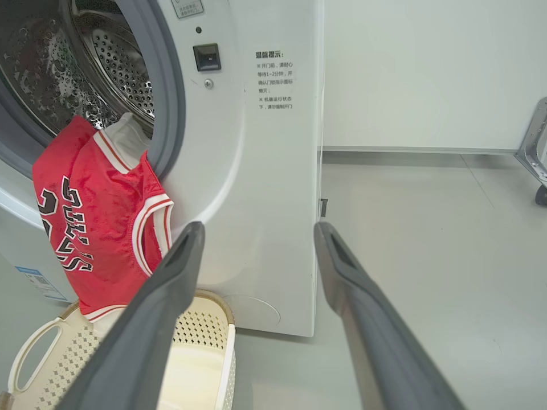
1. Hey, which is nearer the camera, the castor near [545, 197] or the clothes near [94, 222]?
Should be the clothes.
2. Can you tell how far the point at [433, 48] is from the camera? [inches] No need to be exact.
The depth is 26 inches.
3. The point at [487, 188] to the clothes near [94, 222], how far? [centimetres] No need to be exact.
Around 90 centimetres, point to point.
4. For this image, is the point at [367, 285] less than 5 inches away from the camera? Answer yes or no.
Yes
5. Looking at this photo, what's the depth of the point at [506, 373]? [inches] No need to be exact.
17 inches or so.
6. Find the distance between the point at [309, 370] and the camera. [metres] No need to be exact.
0.44 metres.
